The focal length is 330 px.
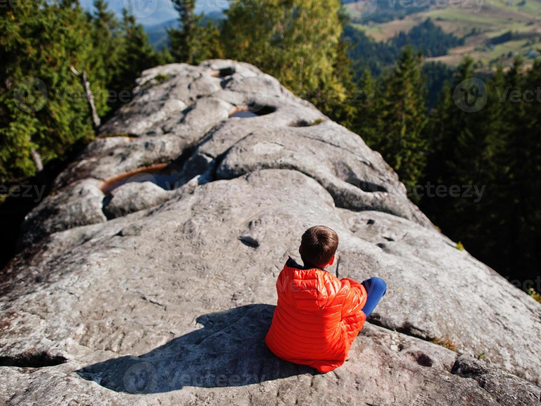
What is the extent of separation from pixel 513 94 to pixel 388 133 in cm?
1341

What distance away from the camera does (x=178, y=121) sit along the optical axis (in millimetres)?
15773

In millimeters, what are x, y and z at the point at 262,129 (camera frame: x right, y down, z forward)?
(-301, -2903, 13176)

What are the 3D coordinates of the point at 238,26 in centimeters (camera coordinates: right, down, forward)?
(-351, -1935, 3667)

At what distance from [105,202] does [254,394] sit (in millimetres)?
8565

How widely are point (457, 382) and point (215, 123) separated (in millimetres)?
13744

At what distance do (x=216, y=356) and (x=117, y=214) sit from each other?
276 inches

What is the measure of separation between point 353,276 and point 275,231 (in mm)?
2163

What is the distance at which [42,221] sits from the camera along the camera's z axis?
1106 centimetres

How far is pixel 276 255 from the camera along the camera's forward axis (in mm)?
7640

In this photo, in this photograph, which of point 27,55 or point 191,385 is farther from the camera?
point 27,55

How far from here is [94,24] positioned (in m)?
55.1

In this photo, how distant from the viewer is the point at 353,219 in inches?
425

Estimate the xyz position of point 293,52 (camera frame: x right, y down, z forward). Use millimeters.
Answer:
(2379, -15311, 33878)

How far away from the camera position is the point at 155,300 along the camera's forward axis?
6661 millimetres

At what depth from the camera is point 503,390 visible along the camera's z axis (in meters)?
4.67

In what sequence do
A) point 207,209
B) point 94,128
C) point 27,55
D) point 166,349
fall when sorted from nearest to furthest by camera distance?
point 166,349, point 207,209, point 27,55, point 94,128

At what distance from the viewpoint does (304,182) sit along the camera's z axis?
10723mm

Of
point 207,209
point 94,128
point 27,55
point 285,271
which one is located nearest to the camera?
point 285,271

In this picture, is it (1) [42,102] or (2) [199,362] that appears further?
(1) [42,102]

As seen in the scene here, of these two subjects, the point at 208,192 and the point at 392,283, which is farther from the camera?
the point at 208,192

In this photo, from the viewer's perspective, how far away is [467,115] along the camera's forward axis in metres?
36.8

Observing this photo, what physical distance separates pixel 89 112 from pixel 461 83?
40876 mm
